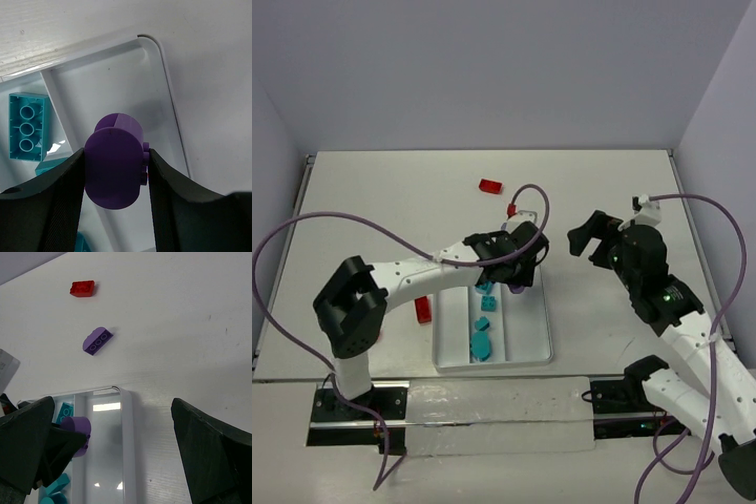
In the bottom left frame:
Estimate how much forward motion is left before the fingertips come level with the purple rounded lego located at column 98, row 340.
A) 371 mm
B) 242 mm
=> B) 242 mm
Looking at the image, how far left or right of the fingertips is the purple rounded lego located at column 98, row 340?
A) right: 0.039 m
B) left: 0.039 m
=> B) left: 0.039 m
